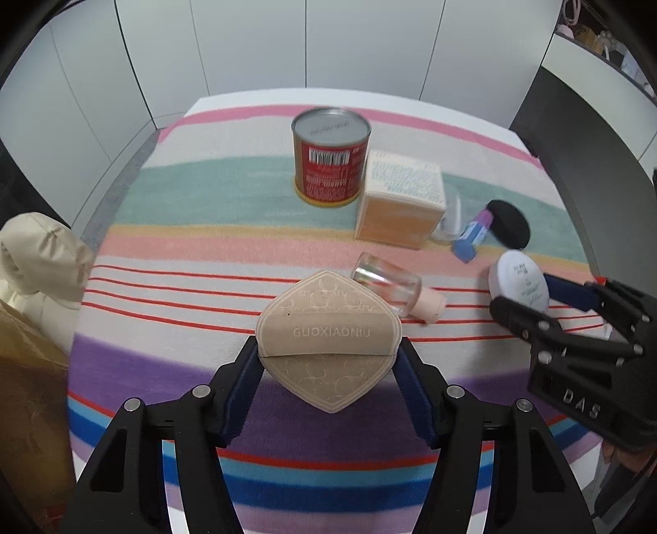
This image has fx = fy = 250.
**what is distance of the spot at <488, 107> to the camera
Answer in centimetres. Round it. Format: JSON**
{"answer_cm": 71}

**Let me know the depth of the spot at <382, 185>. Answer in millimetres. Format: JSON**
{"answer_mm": 139}

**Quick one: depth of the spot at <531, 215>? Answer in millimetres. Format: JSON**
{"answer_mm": 211}

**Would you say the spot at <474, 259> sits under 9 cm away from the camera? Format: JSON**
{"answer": false}

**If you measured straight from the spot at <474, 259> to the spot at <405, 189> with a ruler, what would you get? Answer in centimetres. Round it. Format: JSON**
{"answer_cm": 9}

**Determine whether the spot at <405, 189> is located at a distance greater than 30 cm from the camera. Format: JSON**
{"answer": false}

